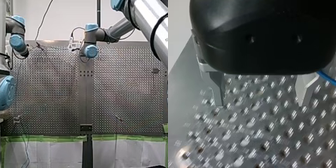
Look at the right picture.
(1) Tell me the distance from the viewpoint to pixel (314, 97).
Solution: Pixel (314, 97) sits about 244 millimeters away.
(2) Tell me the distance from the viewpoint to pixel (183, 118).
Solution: Pixel (183, 118) sits about 227 millimeters away.
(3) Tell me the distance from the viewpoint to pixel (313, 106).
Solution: Pixel (313, 106) sits about 238 millimeters away.
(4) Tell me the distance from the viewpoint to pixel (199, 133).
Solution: Pixel (199, 133) sits about 218 millimeters away.
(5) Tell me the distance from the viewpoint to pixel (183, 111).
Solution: Pixel (183, 111) sits about 231 millimeters away.
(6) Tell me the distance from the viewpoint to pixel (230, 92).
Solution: Pixel (230, 92) sits about 245 millimeters away.
